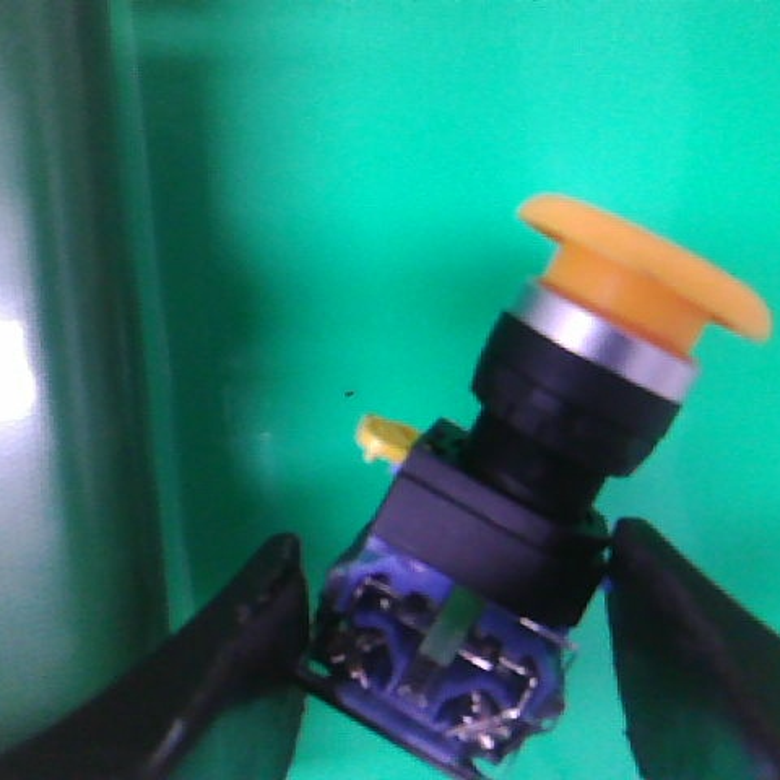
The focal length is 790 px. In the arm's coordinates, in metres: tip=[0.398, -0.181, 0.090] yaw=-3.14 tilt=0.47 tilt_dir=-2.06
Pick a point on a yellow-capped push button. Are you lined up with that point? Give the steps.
Yellow-capped push button: at (634, 277)
Going straight down, the gripper lands at: (466, 589)
Offset right in the picture ≈ 0.017 m
Offset up in the picture ≈ 0.042 m
Picture right, in the arm's axes = (cos(yaw), sin(yaw)) = (cos(-3.14), sin(-3.14)) = (-1.000, -0.002)
Picture up, in the arm's axes = (-sin(yaw), cos(yaw)) = (0.002, -1.000)
Move = offset right × picture right + offset up × picture up = 0.017 × (-1.000, -0.002) + 0.042 × (0.002, -1.000) = (-0.017, -0.042) m
Target = tip + move = (0.398, -0.181) + (-0.017, -0.042) = (0.381, -0.223) m
Distance to move = √((-0.017)² + (-0.042)²) = 0.045 m
Lined up (within 0.02 m)? 0.045 ≥ 0.02, so no
